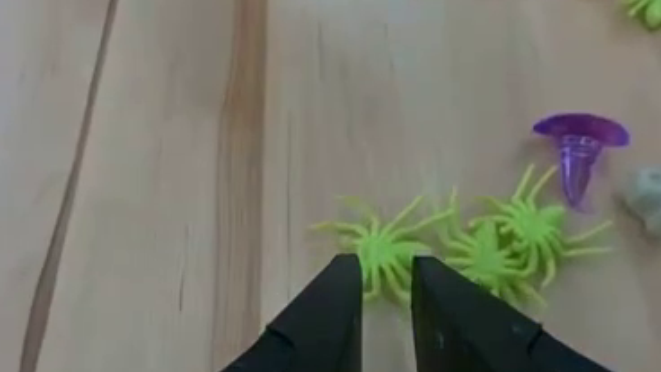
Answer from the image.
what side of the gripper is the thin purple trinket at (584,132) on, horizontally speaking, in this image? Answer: right
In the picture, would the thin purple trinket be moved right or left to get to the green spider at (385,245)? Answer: left
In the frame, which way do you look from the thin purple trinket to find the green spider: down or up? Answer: down
